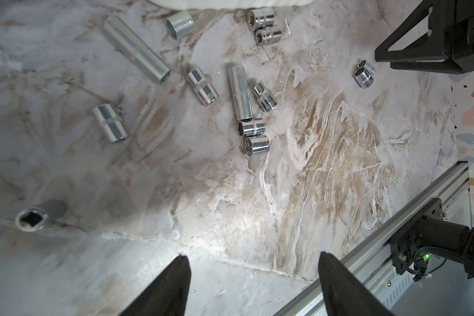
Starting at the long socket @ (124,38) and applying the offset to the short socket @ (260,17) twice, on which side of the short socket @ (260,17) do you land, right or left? Right.
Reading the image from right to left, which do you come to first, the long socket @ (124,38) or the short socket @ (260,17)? The short socket.
